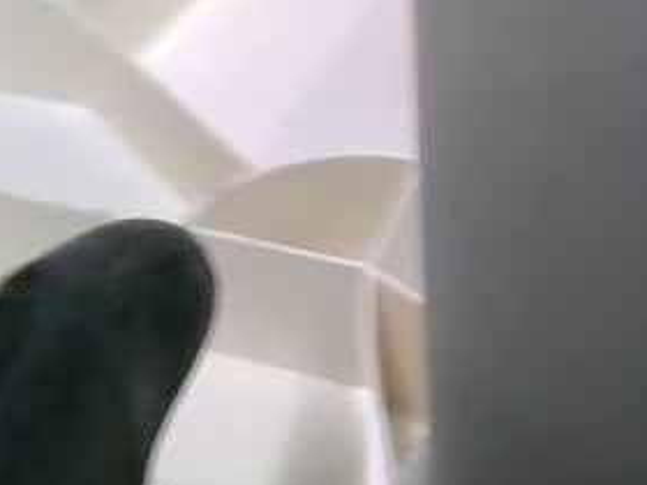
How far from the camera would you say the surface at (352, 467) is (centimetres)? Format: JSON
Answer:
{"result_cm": 12.0}
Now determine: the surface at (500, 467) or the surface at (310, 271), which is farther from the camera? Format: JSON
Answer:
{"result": "surface at (310, 271)"}
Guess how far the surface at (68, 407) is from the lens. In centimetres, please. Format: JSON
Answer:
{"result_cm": 6.8}
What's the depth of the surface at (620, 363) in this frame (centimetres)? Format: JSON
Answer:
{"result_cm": 5.7}
